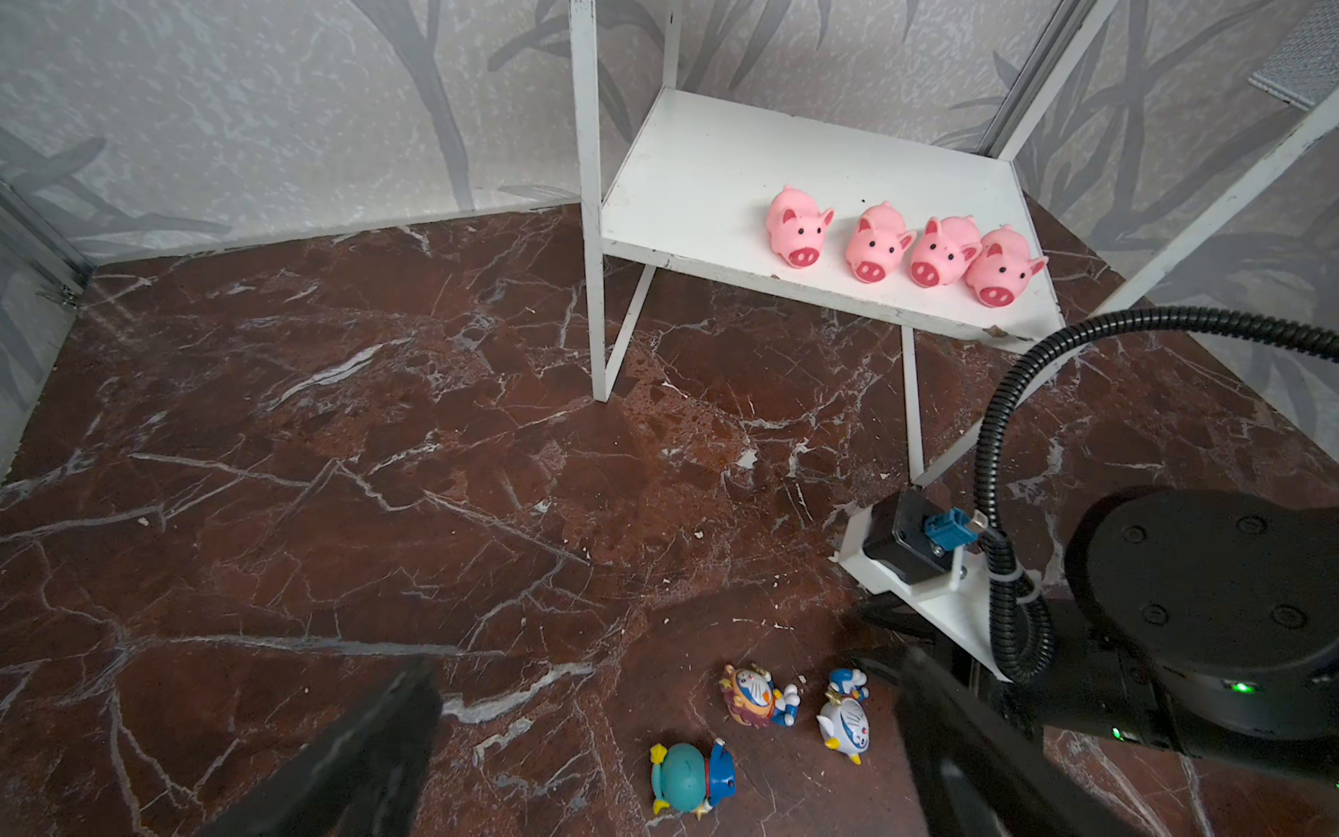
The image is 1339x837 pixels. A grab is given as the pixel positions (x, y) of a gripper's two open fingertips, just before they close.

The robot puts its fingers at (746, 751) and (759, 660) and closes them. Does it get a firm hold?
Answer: Yes

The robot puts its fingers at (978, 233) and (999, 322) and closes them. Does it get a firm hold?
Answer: Yes

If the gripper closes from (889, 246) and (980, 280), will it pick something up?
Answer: No

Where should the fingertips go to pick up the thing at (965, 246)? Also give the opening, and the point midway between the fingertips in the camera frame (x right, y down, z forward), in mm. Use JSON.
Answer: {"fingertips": [[919, 233], [950, 297]], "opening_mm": 56, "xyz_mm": [164, -88, 288]}

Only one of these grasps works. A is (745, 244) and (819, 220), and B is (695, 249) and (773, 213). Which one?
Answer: A

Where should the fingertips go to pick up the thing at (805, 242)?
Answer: [[755, 195], [835, 286]]

